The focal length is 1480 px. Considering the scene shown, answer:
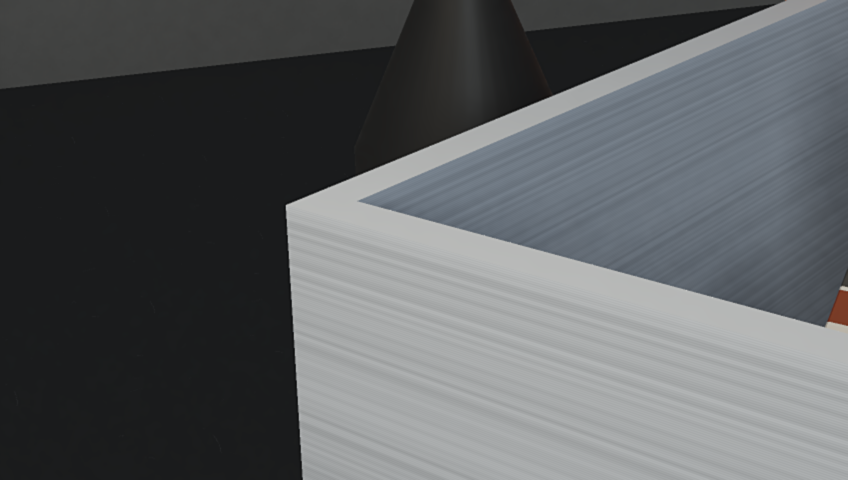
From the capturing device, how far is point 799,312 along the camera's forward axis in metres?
0.602

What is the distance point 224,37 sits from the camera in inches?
154.15

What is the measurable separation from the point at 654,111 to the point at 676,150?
2.3cm

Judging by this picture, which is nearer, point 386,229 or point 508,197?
point 386,229

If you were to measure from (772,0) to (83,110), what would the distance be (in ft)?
6.891

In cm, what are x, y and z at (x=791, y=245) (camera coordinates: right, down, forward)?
(14.4, 0.2, 58.0)

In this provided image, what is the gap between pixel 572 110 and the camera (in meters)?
0.434

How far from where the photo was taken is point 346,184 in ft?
1.236

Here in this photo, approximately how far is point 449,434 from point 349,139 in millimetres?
2975

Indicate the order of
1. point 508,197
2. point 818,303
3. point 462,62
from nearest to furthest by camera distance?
point 508,197 → point 462,62 → point 818,303

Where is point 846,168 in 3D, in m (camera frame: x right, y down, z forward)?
(0.174, -0.029, 0.607)

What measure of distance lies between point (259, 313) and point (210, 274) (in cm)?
19.9

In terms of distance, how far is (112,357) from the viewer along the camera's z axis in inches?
90.88

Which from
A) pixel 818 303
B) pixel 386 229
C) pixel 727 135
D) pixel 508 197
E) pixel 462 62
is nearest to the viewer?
pixel 386 229

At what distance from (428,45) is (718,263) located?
0.450ft

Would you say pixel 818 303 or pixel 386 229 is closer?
pixel 386 229

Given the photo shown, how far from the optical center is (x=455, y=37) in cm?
47.8

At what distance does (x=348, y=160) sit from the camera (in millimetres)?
3173

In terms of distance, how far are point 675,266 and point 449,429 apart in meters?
0.179

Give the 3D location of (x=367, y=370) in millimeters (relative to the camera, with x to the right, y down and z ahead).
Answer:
(-14, 32, 363)

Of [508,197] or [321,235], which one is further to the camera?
[508,197]

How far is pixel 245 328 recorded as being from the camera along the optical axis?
2396mm

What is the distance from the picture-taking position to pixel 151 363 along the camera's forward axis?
2286 millimetres
